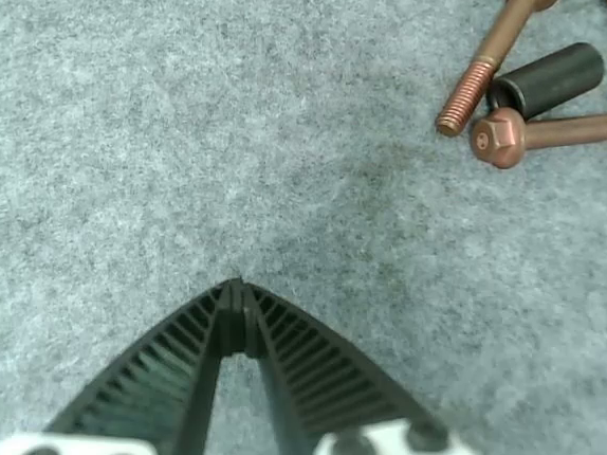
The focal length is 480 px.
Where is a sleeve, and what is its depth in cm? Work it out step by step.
Pixel: (549, 76)
Edge pixels: (535, 60), (555, 105)
Apparent size = sqrt((555 - 535)^2 + (105 - 60)^2) = 49 px
Physical size: about 1.7 cm
Depth = focal length * physical size / apparent size = 480 * 1.7 / 49 = 16.7 cm
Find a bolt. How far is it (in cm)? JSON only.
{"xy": [496, 47], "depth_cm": 17.4}
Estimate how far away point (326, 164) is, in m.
0.169
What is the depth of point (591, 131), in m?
0.165
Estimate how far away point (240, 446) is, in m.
0.142
